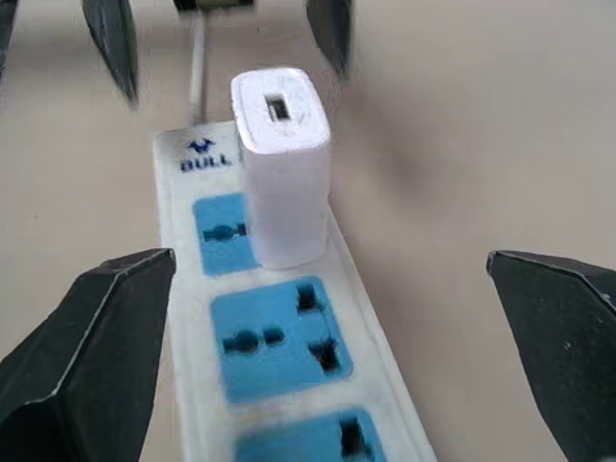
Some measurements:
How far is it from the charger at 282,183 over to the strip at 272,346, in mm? 46 mm.
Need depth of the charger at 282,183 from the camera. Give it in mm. 137 mm.
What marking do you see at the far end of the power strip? It has a dark blue logo with the word "BULL" under it.
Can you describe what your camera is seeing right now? I see a white power strip with blue socket panels lying on a plain beige surface, with a white charger plugged into it and dark gripper fingers at the edges of the view.
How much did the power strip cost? I can't tell its price from the photo.
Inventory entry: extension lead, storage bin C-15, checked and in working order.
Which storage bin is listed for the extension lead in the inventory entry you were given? Bin C-15
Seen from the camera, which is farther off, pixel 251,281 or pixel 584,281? Pixel 251,281.
